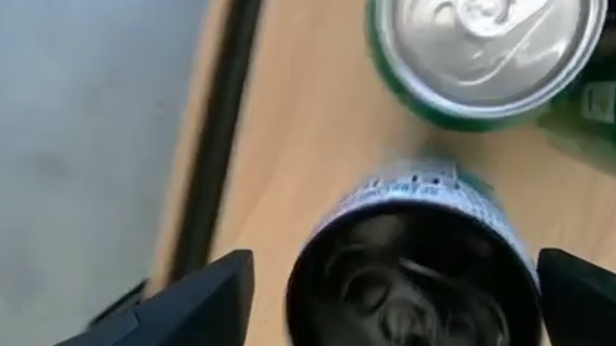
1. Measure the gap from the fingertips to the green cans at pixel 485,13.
66 mm
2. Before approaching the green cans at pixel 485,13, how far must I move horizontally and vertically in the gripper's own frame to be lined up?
right by 24 mm; up by 55 mm
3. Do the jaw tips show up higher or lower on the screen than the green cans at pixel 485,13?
lower
